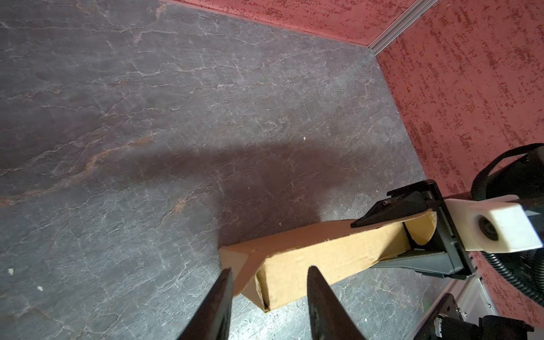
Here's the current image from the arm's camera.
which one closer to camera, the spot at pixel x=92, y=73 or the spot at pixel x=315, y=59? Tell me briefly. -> The spot at pixel x=92, y=73 is closer.
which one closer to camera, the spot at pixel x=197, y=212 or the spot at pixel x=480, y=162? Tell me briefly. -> The spot at pixel x=197, y=212 is closer.
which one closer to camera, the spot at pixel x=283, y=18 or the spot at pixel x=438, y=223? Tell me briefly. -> The spot at pixel x=438, y=223 is closer.
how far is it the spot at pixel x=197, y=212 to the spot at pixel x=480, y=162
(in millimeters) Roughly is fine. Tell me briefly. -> Estimated: 776 mm.
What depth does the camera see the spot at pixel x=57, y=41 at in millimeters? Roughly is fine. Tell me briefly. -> About 256 mm from the camera.
